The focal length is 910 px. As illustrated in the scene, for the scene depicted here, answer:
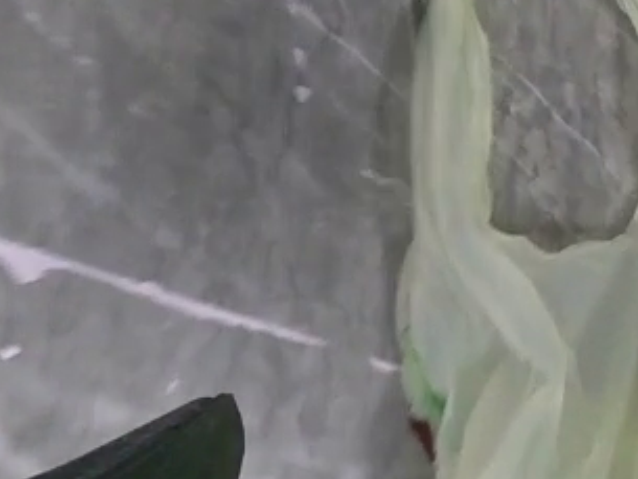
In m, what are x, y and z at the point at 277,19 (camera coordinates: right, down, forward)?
(-0.010, -0.063, 0.277)

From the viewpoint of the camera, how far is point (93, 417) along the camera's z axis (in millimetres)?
280

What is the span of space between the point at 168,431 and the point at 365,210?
0.157 m

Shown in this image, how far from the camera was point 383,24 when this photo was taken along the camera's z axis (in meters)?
0.278

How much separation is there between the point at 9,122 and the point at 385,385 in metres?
0.128

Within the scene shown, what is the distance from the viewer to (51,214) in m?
0.278

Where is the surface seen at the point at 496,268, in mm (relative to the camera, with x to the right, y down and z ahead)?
(54, 9, 271)

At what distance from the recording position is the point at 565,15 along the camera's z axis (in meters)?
0.279

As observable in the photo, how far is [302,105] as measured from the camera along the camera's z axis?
10.94 inches

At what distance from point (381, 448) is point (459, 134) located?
100 mm

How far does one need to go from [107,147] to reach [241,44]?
1.87 inches

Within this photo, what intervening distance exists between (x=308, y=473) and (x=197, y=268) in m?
0.071

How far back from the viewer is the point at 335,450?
283mm

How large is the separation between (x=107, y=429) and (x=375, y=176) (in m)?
0.108

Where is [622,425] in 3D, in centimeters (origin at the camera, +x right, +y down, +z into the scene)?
(9.4, 5.8, 26.8)

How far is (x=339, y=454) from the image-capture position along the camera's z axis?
0.282m

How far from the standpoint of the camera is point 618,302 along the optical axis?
0.902 feet

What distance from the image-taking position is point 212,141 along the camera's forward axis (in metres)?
0.278
